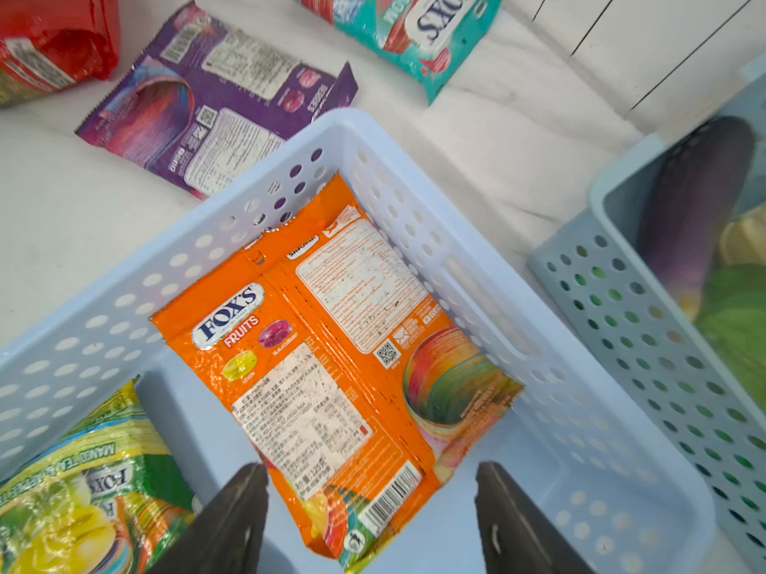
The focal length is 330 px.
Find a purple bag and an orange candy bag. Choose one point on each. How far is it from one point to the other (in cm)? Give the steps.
Purple bag: pixel (210, 100), depth: about 24.1 cm
Orange candy bag: pixel (363, 393), depth: about 17.9 cm
Gap across the image: about 21.5 cm
Depth gap = 24.1 - 17.9 = 6.2 cm
Distance = sqrt(gap across the image^2 + depth gap^2) = sqrt(21.5^2 + 6.2^2) = 22.4 cm
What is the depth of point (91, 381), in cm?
18.5
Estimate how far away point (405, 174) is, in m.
0.17
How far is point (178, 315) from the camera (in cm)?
18.3
